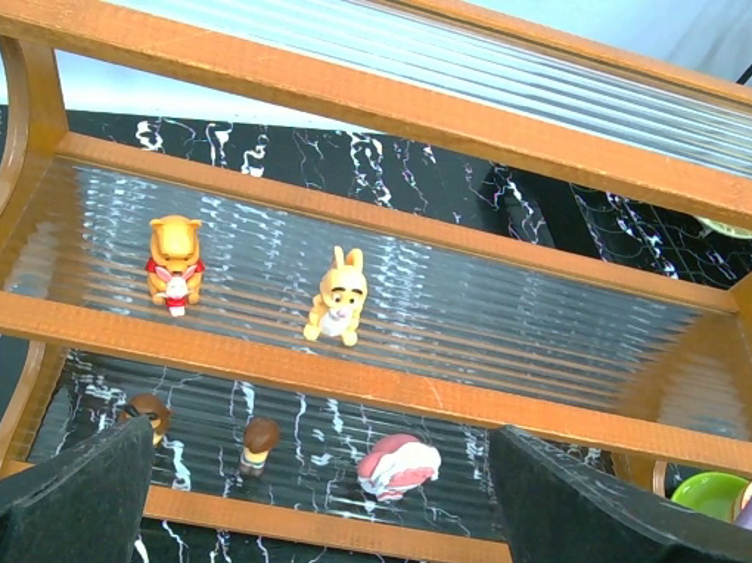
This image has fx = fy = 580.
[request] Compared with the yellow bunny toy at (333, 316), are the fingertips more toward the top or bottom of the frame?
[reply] bottom
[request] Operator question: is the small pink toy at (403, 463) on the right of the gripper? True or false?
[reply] true
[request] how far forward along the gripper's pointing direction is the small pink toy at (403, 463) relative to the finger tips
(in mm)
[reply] about 110 millimetres
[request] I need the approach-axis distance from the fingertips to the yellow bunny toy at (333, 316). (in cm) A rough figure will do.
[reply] about 13 centimetres
